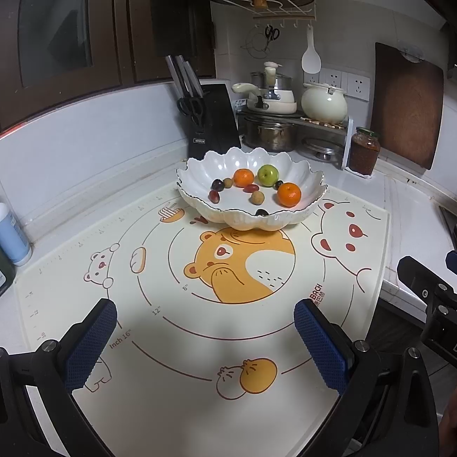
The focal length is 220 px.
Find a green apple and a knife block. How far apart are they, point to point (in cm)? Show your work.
Green apple: at (268, 174), depth ≈ 43.3 cm
Knife block: at (213, 120), depth ≈ 51.3 cm
Difference across the image ≈ 21.0 cm
Depth difference = 51.3 − 43.3 = 8.0 cm
Distance = √(difference across the image² + depth difference²) = √(21.0² + 8.0²) = 22.5 cm
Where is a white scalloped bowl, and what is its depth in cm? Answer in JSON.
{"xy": [303, 176], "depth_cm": 41.9}
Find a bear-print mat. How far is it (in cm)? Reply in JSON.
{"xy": [194, 338], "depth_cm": 22.6}
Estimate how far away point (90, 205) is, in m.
0.466
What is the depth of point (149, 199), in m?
0.466
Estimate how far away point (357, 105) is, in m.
0.510
